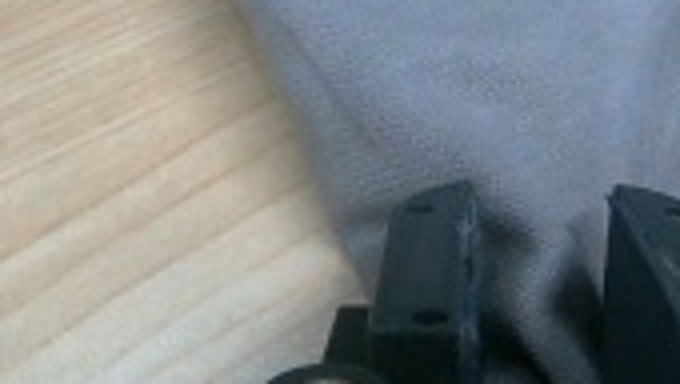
depth at the spot at (154,286): 4.9 inches
est. distance the spot at (206,218) to the spot at (154,286): 0.5 inches
closer to camera (the spot at (574,154) vs the spot at (402,378)): the spot at (402,378)
dist the spot at (574,154) to the spot at (362,70): 1.2 inches
est. distance the spot at (134,142) to the spot at (402,378): 3.0 inches
the spot at (206,218) depth (from camera): 5.1 inches
